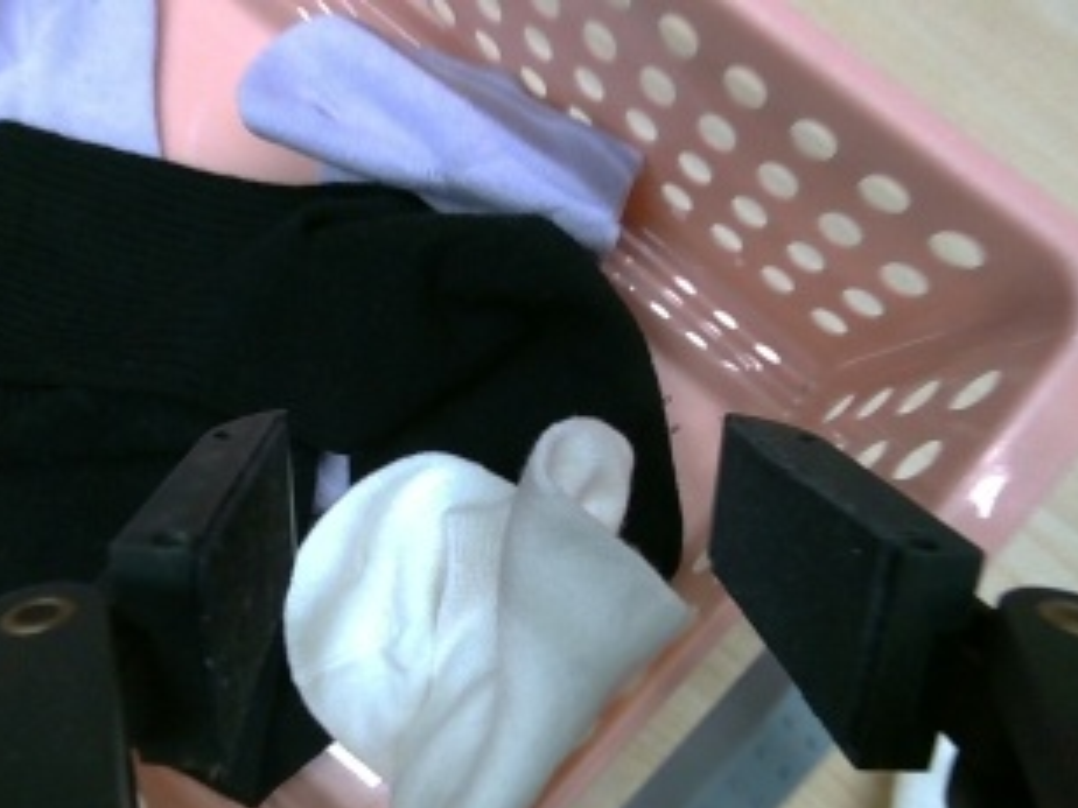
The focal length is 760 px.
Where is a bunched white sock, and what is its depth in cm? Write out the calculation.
Position in the image: (467, 613)
Edges: (419, 456), (546, 782)
Size in the image = √((546 - 419)² + (782 - 456)²) = 350 px
Physical size ≈ 7.2 cm
Depth = focal length × physical size / size in the image = 760 × 7.2 / 350 = 15.6 cm
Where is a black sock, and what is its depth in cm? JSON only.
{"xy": [274, 316], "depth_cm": 17.3}
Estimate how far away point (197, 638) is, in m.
0.069
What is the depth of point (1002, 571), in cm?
18.5
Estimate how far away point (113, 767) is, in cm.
5.1
